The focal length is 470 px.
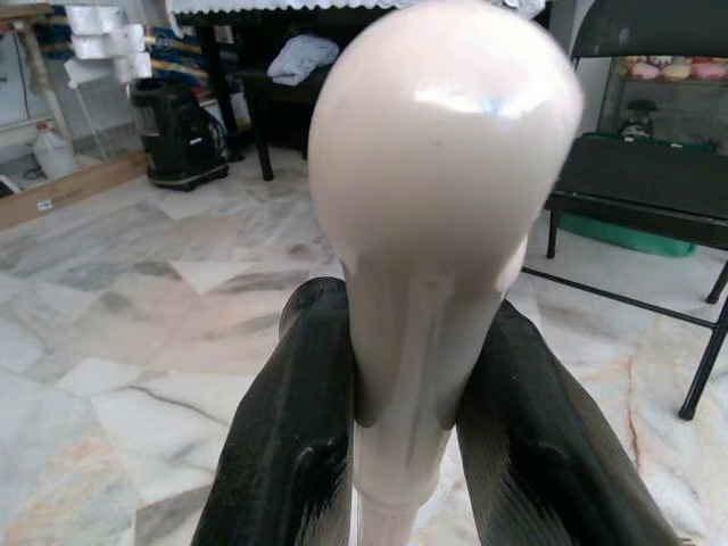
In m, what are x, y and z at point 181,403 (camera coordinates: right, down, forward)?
(-0.403, 0.289, 1.006)

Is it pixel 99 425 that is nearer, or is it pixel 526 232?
pixel 526 232

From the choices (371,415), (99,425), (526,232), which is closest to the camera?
(526,232)

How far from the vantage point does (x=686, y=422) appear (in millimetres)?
891

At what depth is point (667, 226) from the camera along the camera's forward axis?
0.781m

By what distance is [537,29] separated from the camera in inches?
2.44

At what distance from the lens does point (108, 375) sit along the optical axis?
3.576 feet

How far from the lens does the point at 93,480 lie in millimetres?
876

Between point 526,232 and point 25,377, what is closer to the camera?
point 526,232

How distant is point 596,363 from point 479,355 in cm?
108.7

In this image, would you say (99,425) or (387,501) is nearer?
(387,501)

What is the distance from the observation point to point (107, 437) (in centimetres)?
95.0

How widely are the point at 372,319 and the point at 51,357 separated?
1.364 metres

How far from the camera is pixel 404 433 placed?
0.270 feet

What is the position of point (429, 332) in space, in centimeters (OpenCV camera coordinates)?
(0.9, 0.8, 6.3)

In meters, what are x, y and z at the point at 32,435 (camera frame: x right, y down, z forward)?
(-0.699, 0.345, 0.968)

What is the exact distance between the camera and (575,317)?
1.147 meters

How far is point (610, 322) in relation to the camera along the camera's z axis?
1.128 meters

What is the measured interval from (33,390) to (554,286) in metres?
1.316

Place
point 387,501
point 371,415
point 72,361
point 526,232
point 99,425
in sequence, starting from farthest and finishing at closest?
point 72,361
point 99,425
point 387,501
point 371,415
point 526,232

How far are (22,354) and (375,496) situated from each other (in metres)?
1.391

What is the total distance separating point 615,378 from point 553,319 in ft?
0.680

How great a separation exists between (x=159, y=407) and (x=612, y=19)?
1260 mm
